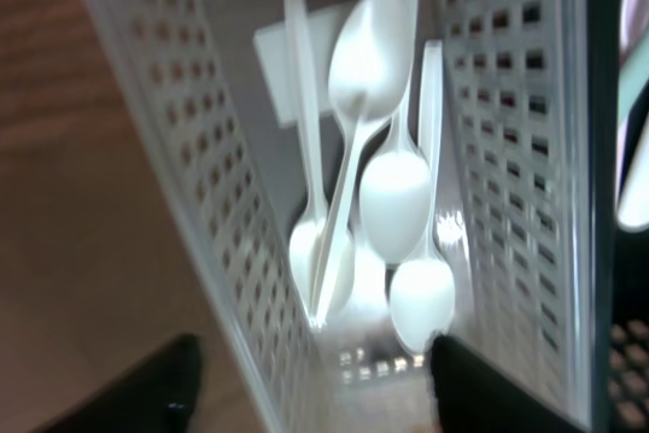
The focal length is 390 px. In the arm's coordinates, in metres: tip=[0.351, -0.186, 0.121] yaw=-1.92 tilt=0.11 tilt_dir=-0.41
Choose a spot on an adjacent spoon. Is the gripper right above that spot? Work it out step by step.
Adjacent spoon: pixel (310, 227)
Where the gripper would land: (309, 202)
Offset right in the picture: about 0.001 m
Offset up in the picture: about -0.012 m
Picture right, in the arm's axes = (cos(yaw), sin(yaw)) = (cos(-1.92), sin(-1.92)) = (-0.342, -0.940)
Picture up, in the arm's axes = (-sin(yaw), cos(yaw)) = (0.940, -0.342)
Move = offset right * picture right + offset up * picture up = 0.001 * (-0.342, -0.940) + (-0.012) * (0.940, -0.342) = (-0.012, 0.003) m
Goal = tip + move = (0.351, -0.186) + (-0.012, 0.003) = (0.339, -0.183) m
Length of the move = sqrt((-0.012)^2 + 0.003^2) = 0.012 m
Lined up (within 0.02 m)? 0.012 < 0.02, so yes
